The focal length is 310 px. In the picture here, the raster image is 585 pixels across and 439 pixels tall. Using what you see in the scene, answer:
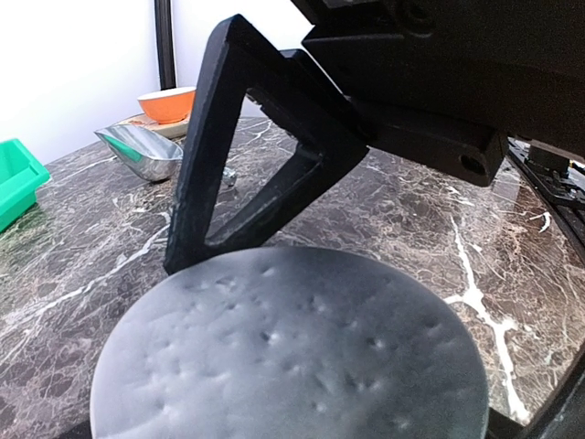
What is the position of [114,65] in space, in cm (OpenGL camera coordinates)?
(-36.9, 33.4, -55.2)

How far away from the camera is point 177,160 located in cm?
30.6

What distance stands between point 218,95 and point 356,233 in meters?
0.165

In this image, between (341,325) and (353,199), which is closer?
(341,325)

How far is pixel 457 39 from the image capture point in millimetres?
38

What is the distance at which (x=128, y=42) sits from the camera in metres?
0.568

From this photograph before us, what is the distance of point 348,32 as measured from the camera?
0.067 meters

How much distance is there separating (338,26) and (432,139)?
0.039 meters

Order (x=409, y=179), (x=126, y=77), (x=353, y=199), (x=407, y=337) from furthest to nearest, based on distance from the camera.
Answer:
1. (x=126, y=77)
2. (x=409, y=179)
3. (x=353, y=199)
4. (x=407, y=337)

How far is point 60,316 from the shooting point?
14.6 cm

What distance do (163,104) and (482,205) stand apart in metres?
0.511

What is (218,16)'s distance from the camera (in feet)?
1.986

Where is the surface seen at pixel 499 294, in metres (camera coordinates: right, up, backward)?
(0.130, -0.045, -0.156)

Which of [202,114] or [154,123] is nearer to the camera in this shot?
[202,114]

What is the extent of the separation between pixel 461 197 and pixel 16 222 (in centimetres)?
45.7

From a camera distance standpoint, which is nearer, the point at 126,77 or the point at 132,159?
the point at 132,159

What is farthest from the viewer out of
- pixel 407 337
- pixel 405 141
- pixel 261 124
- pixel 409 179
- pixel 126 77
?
pixel 126 77

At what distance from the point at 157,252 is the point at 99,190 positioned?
6.64 inches

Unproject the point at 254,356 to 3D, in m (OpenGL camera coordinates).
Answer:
(-0.006, -0.028, -0.060)

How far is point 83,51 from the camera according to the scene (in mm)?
467

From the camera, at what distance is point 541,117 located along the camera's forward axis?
0.042 metres

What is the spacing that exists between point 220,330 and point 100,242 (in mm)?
199

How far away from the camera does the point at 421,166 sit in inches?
13.49
